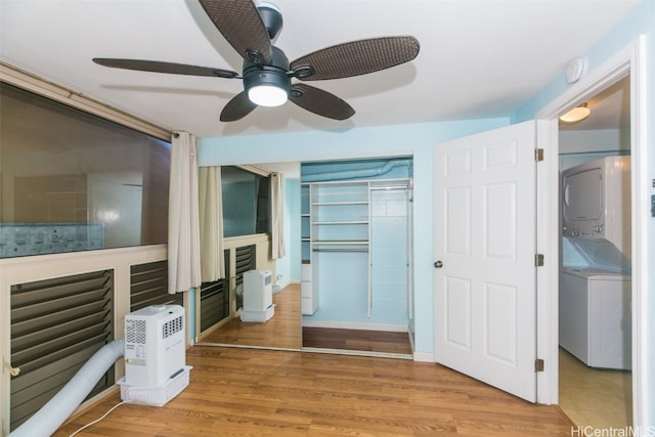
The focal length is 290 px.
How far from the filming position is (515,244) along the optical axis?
7.12 feet

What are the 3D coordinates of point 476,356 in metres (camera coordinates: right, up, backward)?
(1.24, -1.15, -2.39)

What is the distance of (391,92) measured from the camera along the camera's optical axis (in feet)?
6.93

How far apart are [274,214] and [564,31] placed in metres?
3.12

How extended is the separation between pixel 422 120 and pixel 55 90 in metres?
2.82

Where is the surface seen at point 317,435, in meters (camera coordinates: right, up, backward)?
(-0.06, -1.36, -1.79)

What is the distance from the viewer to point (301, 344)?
120 inches

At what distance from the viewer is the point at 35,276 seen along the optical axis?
1790 millimetres

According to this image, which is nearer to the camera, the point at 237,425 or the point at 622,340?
the point at 237,425

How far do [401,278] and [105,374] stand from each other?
3.05 m

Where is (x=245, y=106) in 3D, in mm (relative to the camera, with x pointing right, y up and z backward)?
(-431, 583, -1496)

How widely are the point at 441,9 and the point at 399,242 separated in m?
2.65

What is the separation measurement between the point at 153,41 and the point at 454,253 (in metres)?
2.60

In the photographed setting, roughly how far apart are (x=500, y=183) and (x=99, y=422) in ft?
11.0

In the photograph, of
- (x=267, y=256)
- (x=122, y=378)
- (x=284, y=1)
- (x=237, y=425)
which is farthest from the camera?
(x=267, y=256)

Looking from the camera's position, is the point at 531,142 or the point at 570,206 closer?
the point at 531,142

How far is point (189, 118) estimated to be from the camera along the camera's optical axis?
2576 millimetres

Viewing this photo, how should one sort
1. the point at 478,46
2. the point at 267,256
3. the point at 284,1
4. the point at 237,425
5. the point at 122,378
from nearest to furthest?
the point at 284,1
the point at 478,46
the point at 237,425
the point at 122,378
the point at 267,256

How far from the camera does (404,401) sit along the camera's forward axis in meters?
2.12

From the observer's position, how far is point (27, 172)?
1.79 meters

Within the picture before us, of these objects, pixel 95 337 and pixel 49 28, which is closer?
pixel 49 28

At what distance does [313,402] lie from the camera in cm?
212

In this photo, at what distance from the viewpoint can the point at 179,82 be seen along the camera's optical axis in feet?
6.37
